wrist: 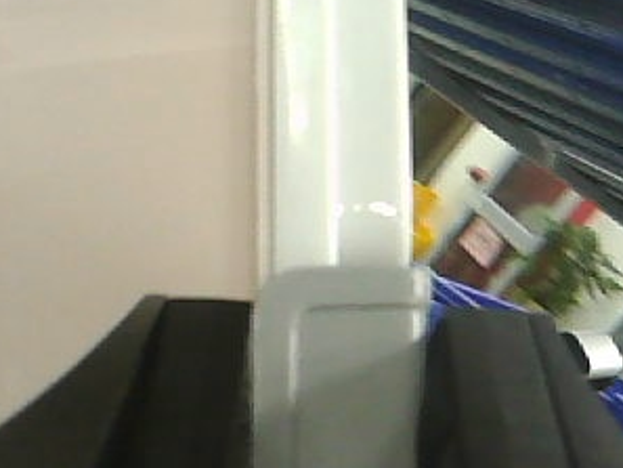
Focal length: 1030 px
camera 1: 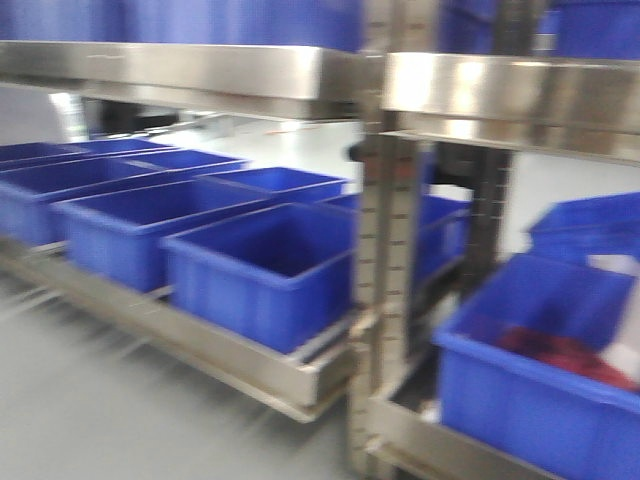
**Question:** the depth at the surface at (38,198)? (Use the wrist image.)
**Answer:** 0.134 m

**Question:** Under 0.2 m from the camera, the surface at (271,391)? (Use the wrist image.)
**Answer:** Yes

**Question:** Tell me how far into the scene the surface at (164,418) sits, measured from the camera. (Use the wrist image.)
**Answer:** 0.092 m

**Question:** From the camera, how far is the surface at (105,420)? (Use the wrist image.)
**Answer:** 0.084 m

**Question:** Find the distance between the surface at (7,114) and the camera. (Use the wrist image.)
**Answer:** 0.135 m

